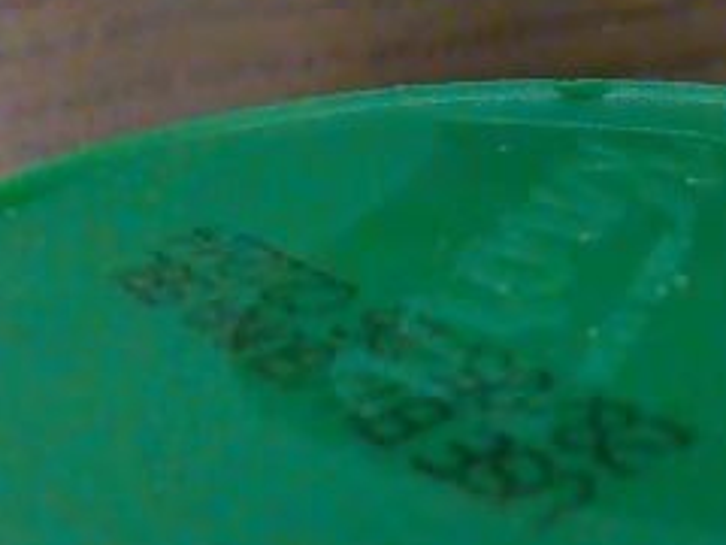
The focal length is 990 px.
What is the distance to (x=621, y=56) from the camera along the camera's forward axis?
86mm

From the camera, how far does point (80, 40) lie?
9.5 centimetres

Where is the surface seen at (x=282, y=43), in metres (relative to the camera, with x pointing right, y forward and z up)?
(-0.007, 0.092, 0.020)

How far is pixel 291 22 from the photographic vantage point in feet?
0.298

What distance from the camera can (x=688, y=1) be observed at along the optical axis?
8.3 centimetres

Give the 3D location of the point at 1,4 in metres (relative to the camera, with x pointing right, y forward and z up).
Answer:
(-0.031, 0.096, 0.023)

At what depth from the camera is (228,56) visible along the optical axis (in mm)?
93

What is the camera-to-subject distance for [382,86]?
9.1 centimetres

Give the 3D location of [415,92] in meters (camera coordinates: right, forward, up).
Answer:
(0.005, 0.091, 0.016)

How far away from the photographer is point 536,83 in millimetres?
88

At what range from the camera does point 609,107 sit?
0.282 feet

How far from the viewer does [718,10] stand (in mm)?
83
